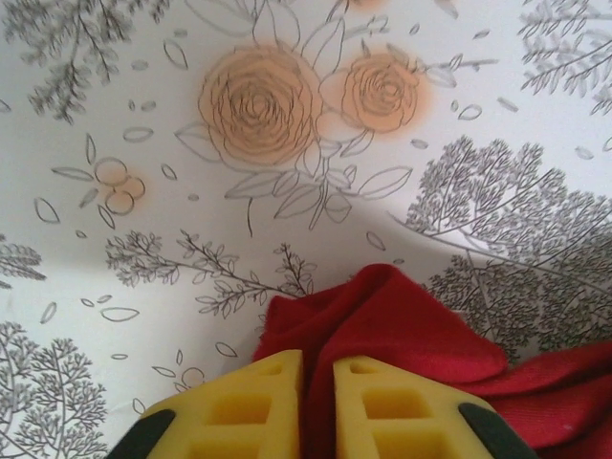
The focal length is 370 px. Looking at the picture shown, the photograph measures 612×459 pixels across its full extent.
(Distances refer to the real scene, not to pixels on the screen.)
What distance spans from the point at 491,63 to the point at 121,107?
127mm

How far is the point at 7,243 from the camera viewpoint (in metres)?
0.113

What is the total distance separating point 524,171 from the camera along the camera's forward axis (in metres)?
0.137

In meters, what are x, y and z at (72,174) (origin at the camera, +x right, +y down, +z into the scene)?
(-0.074, -0.017, 0.115)

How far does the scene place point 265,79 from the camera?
0.122 meters

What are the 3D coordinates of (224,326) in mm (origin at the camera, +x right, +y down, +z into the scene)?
(-28, 32, 125)

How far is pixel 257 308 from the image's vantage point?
126 mm

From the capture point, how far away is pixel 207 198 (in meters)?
0.121

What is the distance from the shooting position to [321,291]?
129mm

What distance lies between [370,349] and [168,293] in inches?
2.73

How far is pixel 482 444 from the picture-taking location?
0.053 meters

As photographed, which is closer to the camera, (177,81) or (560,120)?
(177,81)

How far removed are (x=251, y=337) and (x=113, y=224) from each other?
0.190 feet

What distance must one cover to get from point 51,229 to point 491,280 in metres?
0.151

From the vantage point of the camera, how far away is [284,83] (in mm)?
123

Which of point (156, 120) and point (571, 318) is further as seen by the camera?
point (571, 318)

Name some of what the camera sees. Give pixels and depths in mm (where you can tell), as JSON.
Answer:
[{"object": "tablecloth", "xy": [259, 106], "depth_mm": 122}, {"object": "red cloth", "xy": [382, 316]}]
